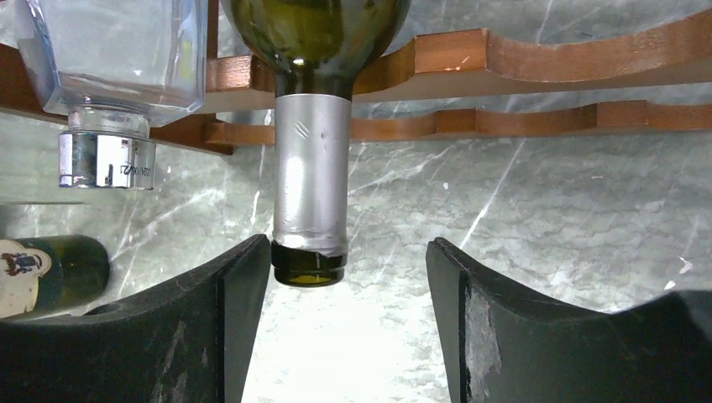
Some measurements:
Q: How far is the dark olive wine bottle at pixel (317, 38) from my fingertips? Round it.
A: 3 inches
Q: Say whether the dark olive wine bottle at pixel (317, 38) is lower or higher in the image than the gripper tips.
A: higher
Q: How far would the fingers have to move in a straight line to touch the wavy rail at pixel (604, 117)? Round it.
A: 7 inches
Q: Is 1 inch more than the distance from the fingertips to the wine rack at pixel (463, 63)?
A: no
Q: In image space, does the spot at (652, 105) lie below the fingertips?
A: no
